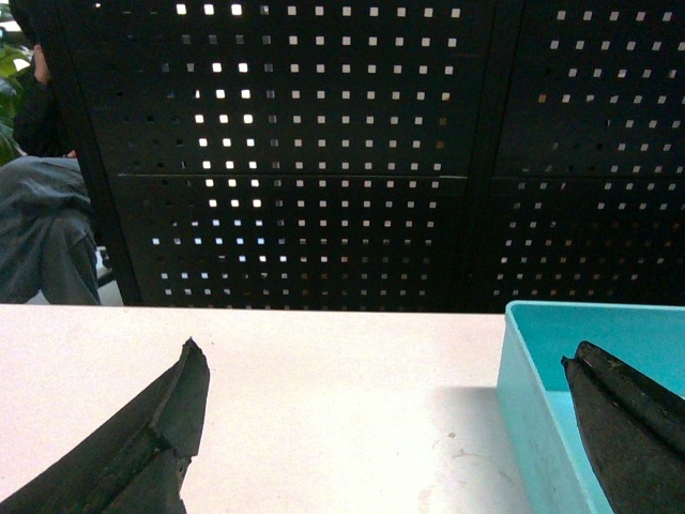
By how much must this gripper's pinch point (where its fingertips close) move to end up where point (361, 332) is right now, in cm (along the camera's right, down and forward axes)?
(0.0, 5.3, 40.9)

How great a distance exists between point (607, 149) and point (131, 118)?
74.8 centimetres

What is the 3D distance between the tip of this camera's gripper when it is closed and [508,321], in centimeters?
28.5

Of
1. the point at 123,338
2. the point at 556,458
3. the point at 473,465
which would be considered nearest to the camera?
the point at 556,458

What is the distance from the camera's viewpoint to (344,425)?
396 millimetres

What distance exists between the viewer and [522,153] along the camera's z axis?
0.70 metres

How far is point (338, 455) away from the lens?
1.212 ft

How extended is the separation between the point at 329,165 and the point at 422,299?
1.038 ft

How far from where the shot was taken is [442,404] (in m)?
0.42

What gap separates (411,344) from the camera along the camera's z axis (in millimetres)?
491

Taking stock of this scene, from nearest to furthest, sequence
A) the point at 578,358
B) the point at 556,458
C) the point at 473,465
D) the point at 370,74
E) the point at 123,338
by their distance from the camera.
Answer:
the point at 578,358, the point at 556,458, the point at 473,465, the point at 123,338, the point at 370,74

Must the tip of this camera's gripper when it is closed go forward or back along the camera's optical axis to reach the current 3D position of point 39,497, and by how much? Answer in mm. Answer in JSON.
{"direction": "back", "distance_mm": 40}

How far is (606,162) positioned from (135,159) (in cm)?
76.1

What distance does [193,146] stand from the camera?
67.5cm

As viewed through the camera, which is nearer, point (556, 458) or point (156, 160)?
point (556, 458)

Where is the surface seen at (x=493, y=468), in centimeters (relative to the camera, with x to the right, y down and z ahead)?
(11.6, 16.6, 35.8)

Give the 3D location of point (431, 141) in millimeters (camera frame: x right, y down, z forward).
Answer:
(122, -199, 681)

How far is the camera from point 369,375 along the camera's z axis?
450mm

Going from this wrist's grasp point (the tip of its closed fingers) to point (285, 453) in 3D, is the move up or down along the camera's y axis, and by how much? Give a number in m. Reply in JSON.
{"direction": "down", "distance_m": 0.137}

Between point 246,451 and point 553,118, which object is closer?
point 246,451

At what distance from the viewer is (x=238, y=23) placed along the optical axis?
1.924 ft

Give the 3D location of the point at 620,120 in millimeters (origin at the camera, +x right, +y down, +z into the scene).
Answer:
(415, -231, 674)

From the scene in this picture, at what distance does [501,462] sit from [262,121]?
551 mm

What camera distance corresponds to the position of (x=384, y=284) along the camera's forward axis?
2.680 feet

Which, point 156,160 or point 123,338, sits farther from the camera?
point 156,160

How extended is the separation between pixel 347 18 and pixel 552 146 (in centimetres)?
37.3

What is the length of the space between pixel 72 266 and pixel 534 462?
3.677 ft
